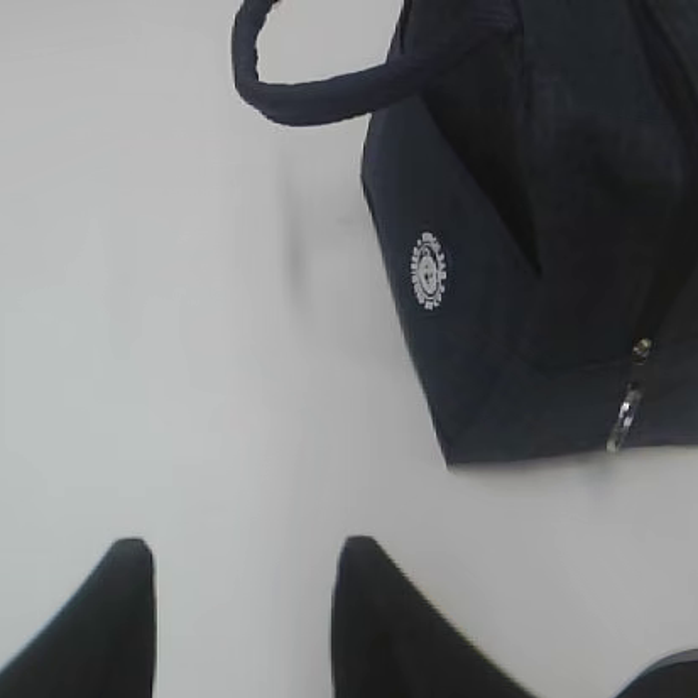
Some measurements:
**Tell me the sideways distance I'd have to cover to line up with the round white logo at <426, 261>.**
right by 0.088 metres

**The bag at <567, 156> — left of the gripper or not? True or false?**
false

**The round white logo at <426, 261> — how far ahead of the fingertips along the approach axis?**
0.279 metres

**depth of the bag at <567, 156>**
0.270 metres

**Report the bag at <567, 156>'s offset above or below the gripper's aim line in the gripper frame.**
up by 0.046 metres

